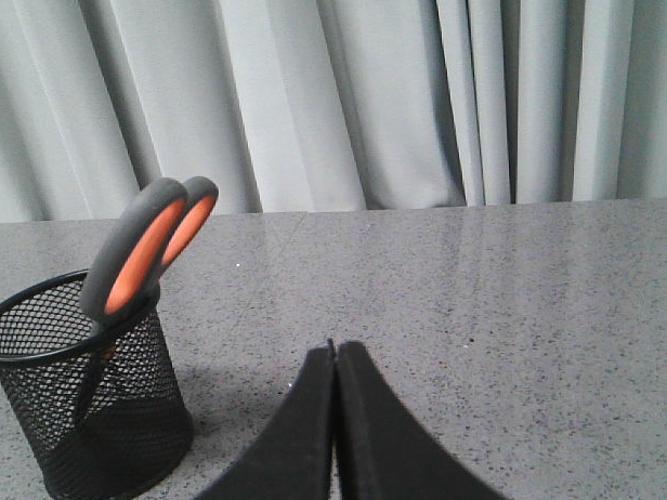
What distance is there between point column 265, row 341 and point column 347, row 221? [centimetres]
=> roughly 22.4 cm
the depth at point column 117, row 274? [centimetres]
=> roughly 21.3 cm
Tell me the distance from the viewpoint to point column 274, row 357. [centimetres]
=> roughly 37.2 cm
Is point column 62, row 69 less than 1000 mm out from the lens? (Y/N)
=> Y
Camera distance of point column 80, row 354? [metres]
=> roughly 0.235 m
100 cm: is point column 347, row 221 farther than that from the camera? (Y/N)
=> N
